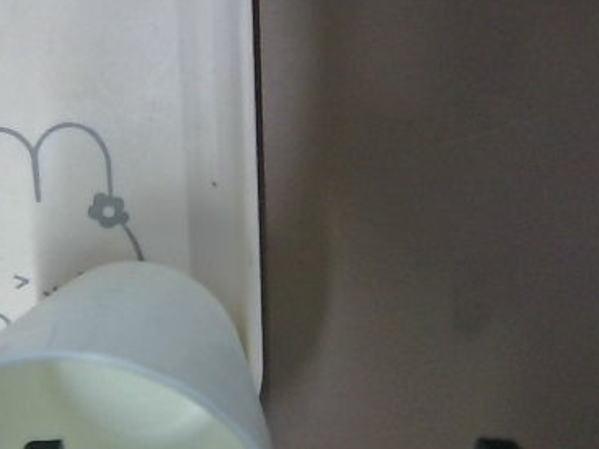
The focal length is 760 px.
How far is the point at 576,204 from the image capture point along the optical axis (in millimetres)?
210

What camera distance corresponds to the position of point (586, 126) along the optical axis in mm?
205

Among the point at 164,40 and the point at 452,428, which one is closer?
the point at 164,40

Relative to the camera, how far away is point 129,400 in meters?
0.215

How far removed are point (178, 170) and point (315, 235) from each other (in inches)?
1.63

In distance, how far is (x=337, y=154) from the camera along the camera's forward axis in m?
0.202

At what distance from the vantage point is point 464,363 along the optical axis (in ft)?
0.723

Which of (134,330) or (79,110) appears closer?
(134,330)

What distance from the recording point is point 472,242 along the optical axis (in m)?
0.211

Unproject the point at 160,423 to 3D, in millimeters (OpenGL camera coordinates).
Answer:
(-40, -57, -217)

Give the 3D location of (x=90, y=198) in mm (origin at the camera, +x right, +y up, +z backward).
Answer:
(-56, 7, -199)

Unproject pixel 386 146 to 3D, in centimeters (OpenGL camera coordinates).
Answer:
(2.3, 2.1, -20.3)

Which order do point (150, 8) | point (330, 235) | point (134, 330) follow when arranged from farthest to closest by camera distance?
point (330, 235) → point (150, 8) → point (134, 330)

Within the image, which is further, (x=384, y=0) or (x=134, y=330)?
(x=384, y=0)

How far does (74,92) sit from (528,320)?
138 mm

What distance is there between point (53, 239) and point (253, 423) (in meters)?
0.090

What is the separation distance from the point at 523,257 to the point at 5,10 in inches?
5.96

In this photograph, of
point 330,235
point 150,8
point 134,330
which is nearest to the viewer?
point 134,330

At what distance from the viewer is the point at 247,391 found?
16.0 cm

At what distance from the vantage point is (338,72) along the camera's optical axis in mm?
197

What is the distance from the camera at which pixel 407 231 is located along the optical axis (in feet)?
0.686

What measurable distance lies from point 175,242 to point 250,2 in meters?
0.066

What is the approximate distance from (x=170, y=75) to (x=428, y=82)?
0.219 feet
